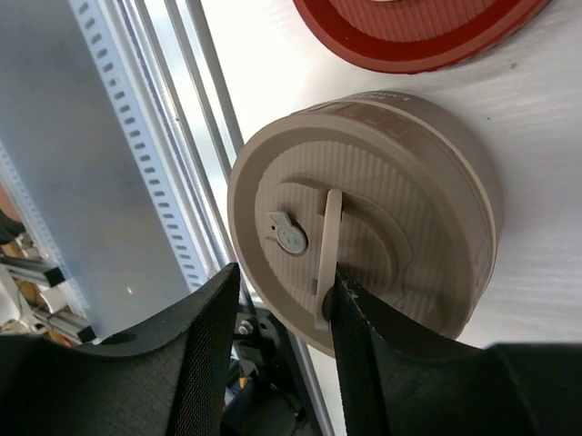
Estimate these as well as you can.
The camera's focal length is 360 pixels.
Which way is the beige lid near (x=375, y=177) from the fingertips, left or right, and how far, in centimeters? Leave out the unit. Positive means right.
3.3
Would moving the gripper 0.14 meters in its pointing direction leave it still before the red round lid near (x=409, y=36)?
Nope
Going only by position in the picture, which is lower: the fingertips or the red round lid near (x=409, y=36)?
The fingertips
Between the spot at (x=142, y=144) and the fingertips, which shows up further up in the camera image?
The spot at (x=142, y=144)
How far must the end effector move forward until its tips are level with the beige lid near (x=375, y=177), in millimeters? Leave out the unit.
10
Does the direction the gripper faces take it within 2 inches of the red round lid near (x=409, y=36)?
Nope
